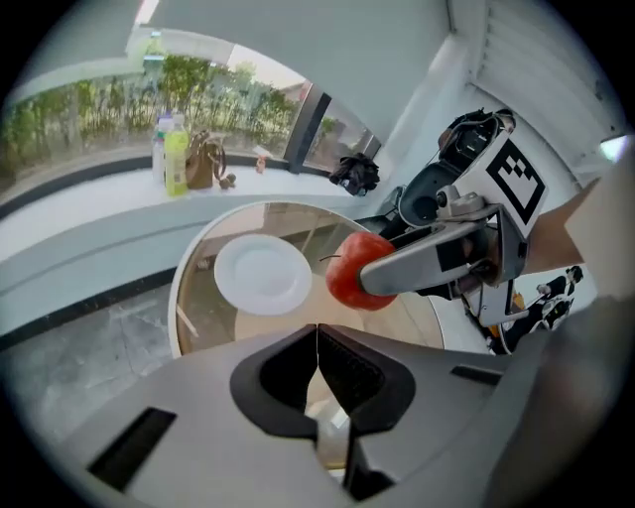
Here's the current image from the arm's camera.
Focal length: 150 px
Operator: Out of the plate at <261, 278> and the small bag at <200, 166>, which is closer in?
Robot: the plate
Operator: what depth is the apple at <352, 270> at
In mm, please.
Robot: 118 mm
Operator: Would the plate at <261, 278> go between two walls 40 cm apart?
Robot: yes
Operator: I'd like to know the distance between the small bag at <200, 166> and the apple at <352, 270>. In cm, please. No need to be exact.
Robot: 54 cm
